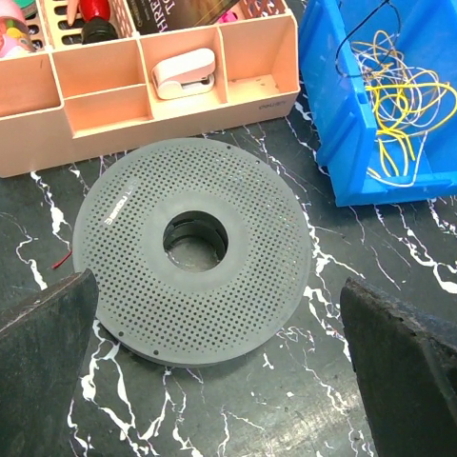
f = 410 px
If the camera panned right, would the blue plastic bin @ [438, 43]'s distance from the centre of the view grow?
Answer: No.
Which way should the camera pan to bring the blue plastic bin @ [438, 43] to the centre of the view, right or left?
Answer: Right.
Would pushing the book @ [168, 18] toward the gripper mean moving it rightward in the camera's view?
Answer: Yes.
